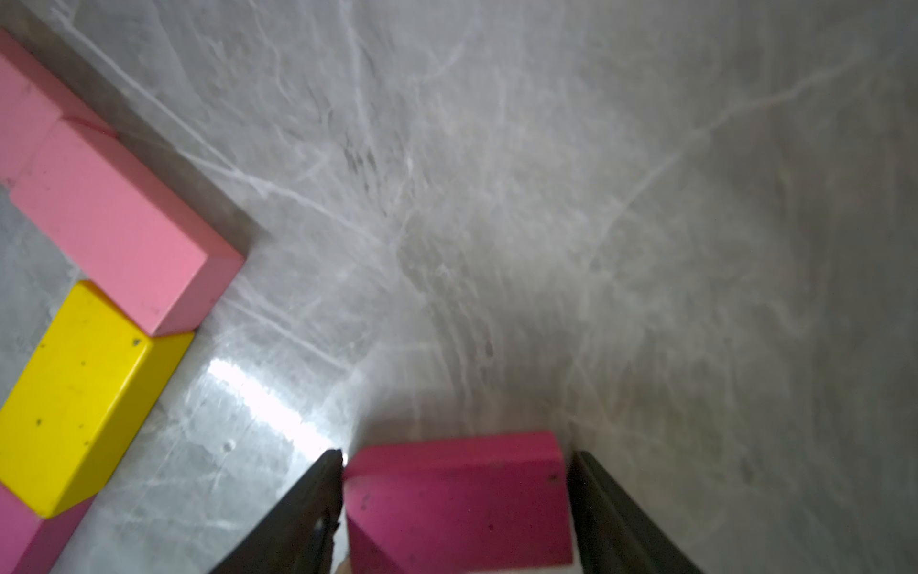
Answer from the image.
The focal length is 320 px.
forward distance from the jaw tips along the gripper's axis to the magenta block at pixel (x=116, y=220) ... 0.027 meters
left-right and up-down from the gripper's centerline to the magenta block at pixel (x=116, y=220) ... Left by 0.098 meters; up by 0.062 meters
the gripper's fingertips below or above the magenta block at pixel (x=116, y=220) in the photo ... Below
